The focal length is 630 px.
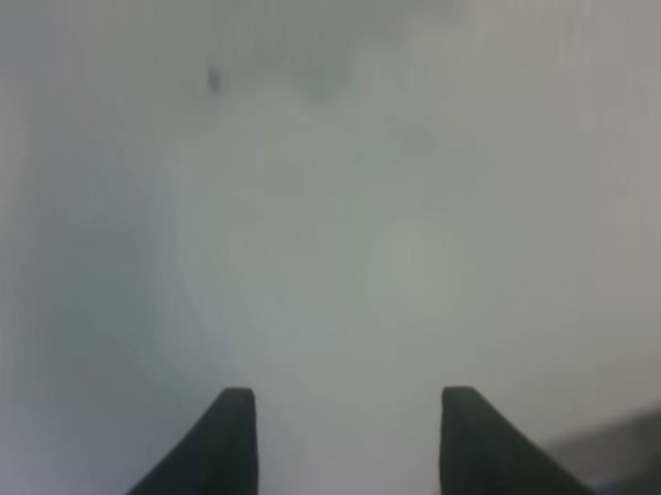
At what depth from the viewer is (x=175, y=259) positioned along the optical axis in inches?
11.31

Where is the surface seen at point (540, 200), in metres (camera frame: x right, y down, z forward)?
(0.092, -0.019, 0.275)

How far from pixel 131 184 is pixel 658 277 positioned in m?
0.239

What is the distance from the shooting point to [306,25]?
250 mm

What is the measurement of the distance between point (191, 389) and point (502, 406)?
153 mm

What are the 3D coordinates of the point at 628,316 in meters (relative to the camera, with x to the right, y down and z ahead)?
(0.139, 0.033, 0.295)

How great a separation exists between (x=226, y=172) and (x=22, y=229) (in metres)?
0.097

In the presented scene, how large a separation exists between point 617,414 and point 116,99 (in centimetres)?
27.5

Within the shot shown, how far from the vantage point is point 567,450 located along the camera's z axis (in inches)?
12.52

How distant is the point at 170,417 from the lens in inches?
12.43

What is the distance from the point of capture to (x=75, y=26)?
0.834 feet

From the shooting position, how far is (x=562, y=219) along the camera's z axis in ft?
0.912

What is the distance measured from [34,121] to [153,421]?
0.154m

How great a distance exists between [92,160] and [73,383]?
11.4cm

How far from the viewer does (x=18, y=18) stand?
254 mm

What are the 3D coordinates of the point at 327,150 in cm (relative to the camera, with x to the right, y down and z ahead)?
(-0.1, -4.0, 26.8)

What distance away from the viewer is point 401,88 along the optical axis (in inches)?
10.15

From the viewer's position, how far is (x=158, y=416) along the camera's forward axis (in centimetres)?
31.6
